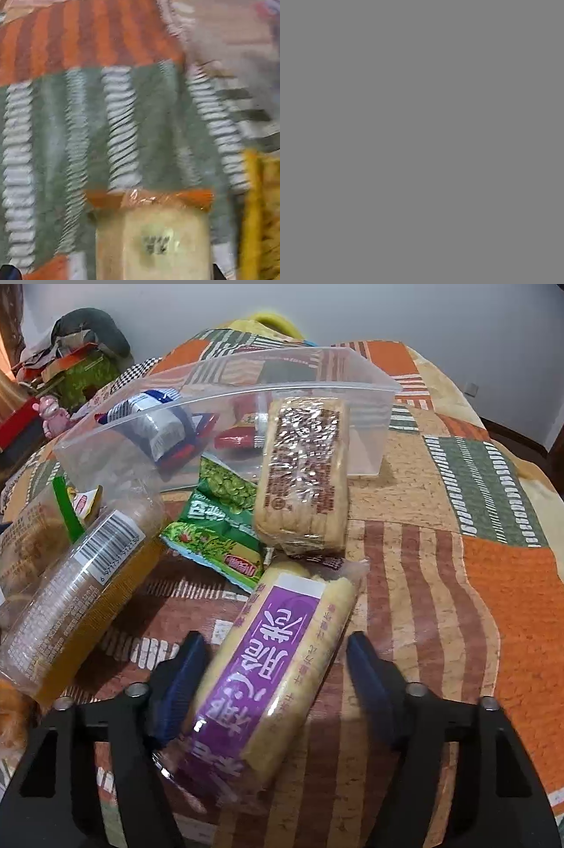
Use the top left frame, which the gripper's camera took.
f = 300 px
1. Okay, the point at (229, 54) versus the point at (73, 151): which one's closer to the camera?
the point at (73, 151)
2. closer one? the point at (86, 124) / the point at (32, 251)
the point at (32, 251)
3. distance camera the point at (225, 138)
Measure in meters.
0.173 m
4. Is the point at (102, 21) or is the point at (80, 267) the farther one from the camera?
the point at (102, 21)
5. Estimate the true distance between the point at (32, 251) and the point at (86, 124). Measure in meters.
0.078 m
